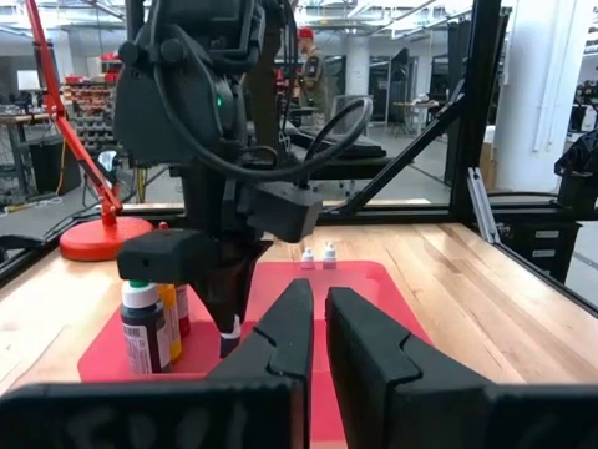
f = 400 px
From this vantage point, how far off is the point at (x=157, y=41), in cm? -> About 23 centimeters.
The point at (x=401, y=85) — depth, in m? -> About 4.47 meters.
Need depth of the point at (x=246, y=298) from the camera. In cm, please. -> About 33 centimeters.
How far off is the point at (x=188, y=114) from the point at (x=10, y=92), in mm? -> About 4594 millimeters.
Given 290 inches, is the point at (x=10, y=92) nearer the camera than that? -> Yes.
